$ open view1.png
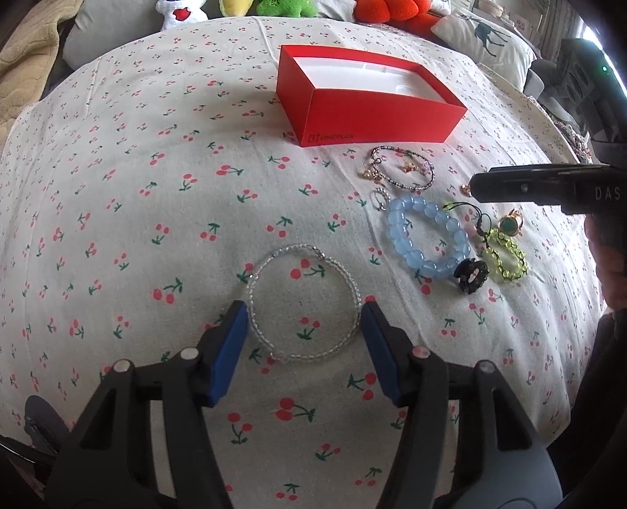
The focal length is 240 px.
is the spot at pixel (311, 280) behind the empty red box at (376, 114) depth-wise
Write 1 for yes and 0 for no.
0
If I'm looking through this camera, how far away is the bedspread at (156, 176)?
About 0.146 meters.
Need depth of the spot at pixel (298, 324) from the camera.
0.117 meters or so.
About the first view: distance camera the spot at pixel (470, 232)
Roughly 0.163 meters.
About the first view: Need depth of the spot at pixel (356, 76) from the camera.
0.192 meters.
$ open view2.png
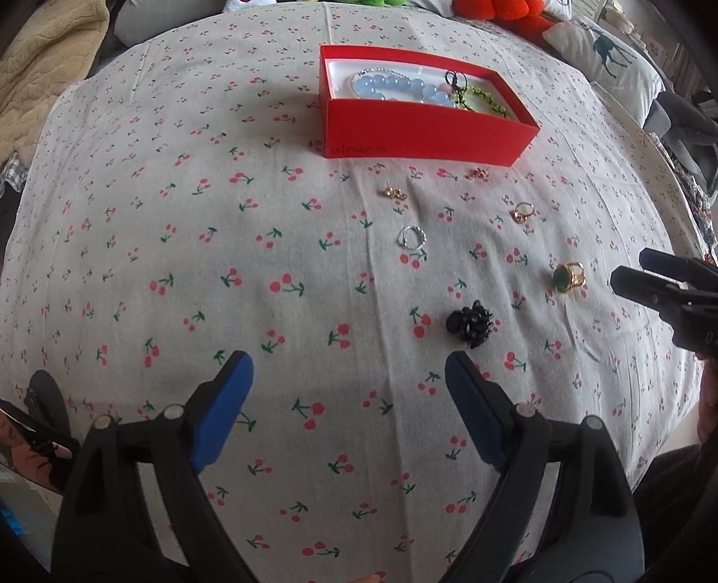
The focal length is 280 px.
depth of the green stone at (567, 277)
The camera is 0.153 meters from the green stone at (567, 277).
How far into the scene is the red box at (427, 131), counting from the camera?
0.173 meters, roughly.
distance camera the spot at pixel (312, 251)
Somewhere near 0.157 meters.
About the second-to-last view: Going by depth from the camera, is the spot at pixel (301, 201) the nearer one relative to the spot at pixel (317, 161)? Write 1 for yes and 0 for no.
1
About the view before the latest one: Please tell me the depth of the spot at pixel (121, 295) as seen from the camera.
Maybe 0.108 meters.
